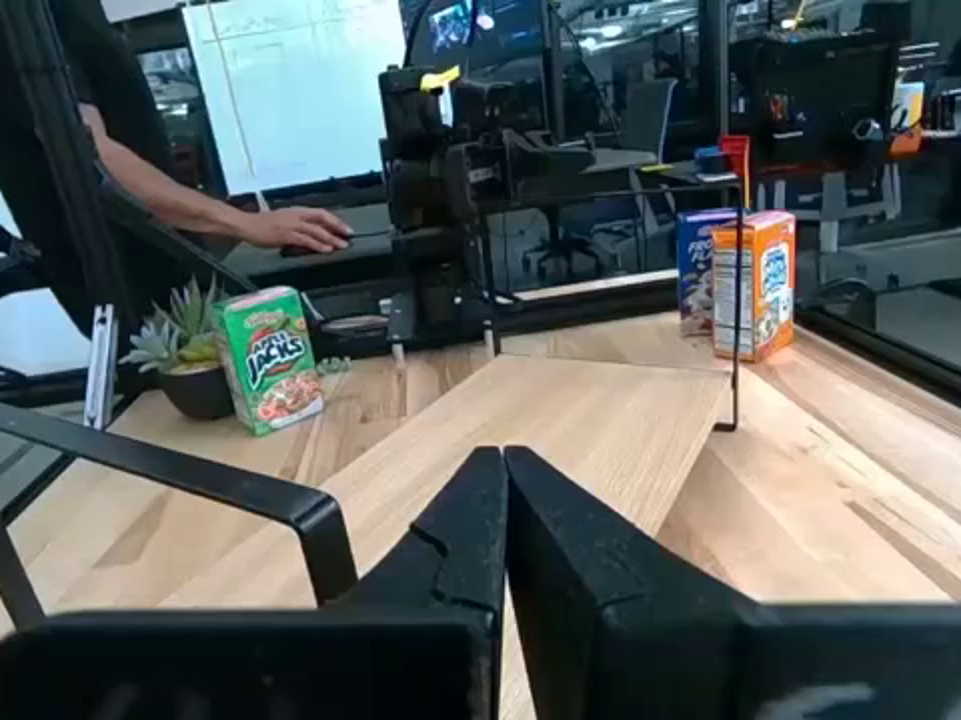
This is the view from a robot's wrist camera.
(1) Ignoring the half of the frame that the blue box at pixel (x=695, y=223) is in, which half remains to look at, right or left?
Solution: Left
(2) If this photo were rotated a quarter turn anticlockwise, which part would the orange box at pixel (x=769, y=227) end up in, top or bottom?
Solution: Top
(3) To push the orange box at pixel (x=769, y=227) off the farther of the photo's left and right edges, which side of it do I poke, right or left?
Solution: Right
(4) Splitting the image down the middle and listing items per half, on which half's list, left or right, does the green cereal box at pixel (x=267, y=357) not appear?
Solution: Right
(5) After spinning the image half a turn, is the blue box at pixel (x=695, y=223) on the left-hand side?
Solution: Yes
